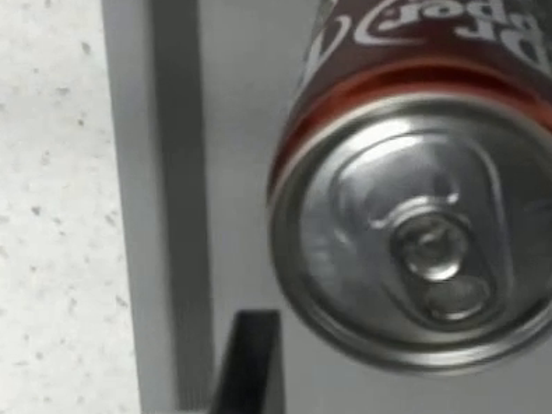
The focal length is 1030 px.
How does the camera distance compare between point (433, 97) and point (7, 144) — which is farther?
point (7, 144)

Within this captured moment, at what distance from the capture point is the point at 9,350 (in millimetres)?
333

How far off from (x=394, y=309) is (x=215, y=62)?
126 millimetres

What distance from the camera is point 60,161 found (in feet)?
0.97

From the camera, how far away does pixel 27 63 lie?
28.3 centimetres

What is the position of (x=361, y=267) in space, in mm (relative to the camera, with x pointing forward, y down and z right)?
(163, 10, 14)

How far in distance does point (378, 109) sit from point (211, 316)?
16.6cm

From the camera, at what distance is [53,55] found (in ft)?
0.92

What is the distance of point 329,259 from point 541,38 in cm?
6.3

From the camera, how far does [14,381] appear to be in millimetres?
339

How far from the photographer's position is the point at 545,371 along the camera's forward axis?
11.97 inches

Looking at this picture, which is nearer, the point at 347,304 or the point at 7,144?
the point at 347,304

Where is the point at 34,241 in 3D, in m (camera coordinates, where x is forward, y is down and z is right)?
(0.311, 0.010, -0.071)

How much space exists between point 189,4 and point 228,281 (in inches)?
3.33

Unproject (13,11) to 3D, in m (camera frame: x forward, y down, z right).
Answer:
(0.277, -0.051, -0.068)

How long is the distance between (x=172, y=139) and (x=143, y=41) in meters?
0.03

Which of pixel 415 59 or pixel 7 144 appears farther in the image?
pixel 7 144

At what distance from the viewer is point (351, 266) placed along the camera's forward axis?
0.16m

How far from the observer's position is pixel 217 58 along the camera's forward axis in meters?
0.27

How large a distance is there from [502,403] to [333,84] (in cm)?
17.8

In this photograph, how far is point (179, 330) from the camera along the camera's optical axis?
11.92 inches
